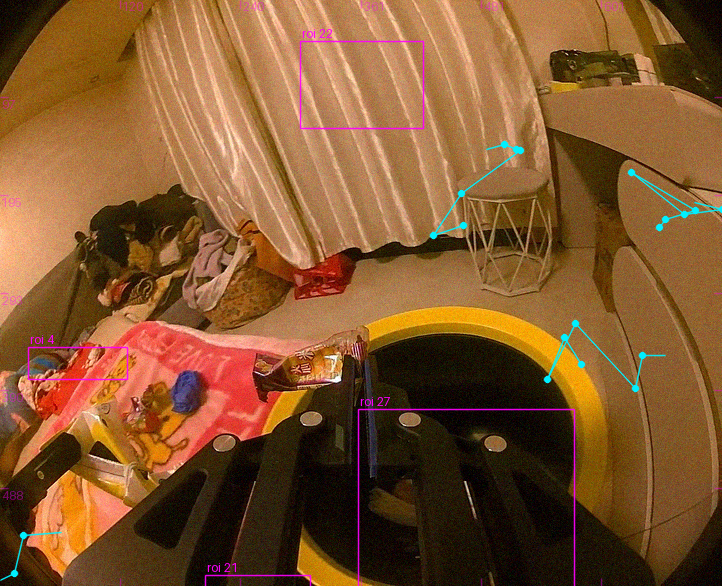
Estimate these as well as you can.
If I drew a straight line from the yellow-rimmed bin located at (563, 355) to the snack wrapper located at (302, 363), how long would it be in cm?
20.0cm.
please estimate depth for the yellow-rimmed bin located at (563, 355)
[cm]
17.7cm.
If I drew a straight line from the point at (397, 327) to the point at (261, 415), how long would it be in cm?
17.7cm.
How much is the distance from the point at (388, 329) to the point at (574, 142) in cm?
118.9cm.
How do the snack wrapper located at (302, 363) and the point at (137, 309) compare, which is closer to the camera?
The snack wrapper located at (302, 363).
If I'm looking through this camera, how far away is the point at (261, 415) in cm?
27.2cm.
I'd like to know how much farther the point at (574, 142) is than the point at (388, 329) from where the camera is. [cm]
47.3cm.
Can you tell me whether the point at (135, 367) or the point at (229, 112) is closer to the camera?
The point at (135, 367).
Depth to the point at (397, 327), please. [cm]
27.9cm.
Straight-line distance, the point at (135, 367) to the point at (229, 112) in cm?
130.4cm.
